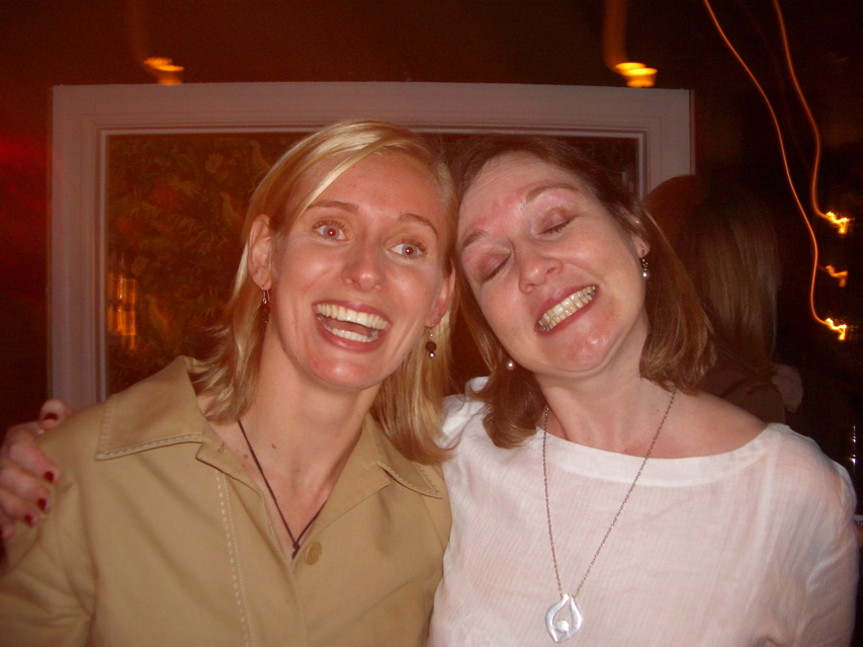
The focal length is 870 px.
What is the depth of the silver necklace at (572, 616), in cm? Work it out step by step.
Edges: (673, 392), (570, 639)
True size ≈ 23.4 cm
Size in the image = √((673 - 570)² + (639 - 392)²) = 268 px
Distance from the camera = focal length · true size / size in the image = 870 · 23.4 / 268 = 76.0 cm
